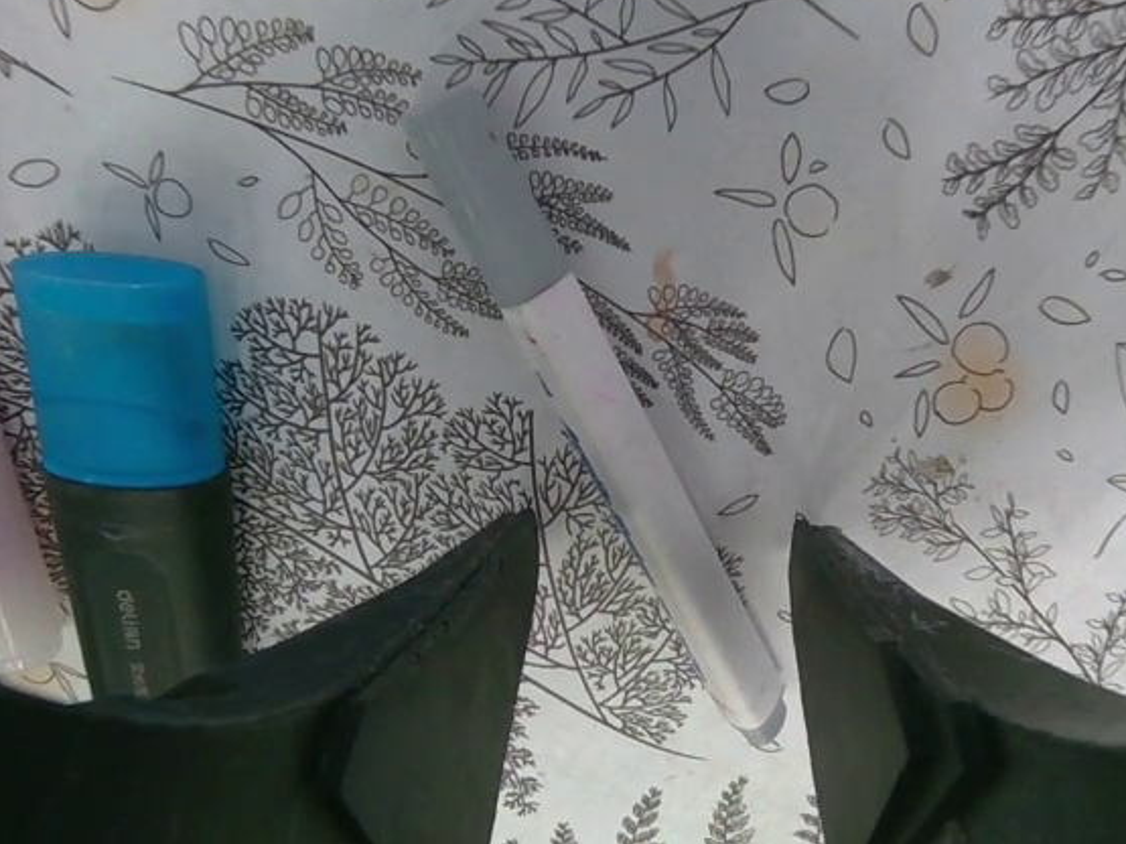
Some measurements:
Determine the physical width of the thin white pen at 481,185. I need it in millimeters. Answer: ~12 mm
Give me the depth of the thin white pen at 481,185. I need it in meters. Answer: ~0.128 m
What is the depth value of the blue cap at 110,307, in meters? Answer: ~0.122 m
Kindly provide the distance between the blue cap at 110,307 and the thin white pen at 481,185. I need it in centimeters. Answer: ~5.5 cm
